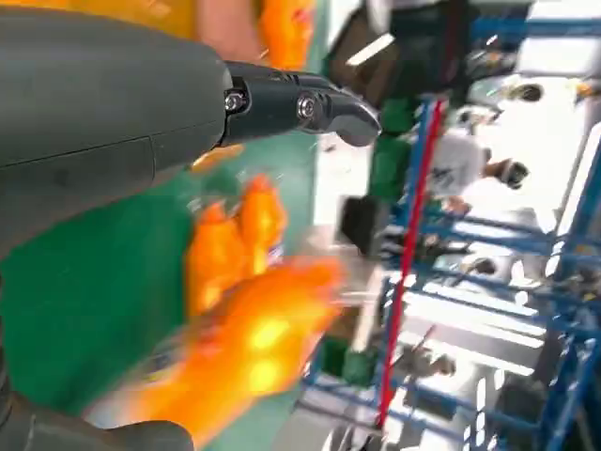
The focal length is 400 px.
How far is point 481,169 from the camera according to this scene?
2.424 metres

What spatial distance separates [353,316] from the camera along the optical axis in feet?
3.331

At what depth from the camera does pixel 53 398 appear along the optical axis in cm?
31.5

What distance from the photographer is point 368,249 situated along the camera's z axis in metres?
1.134

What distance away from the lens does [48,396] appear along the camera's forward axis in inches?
12.22

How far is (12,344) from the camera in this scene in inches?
10.85
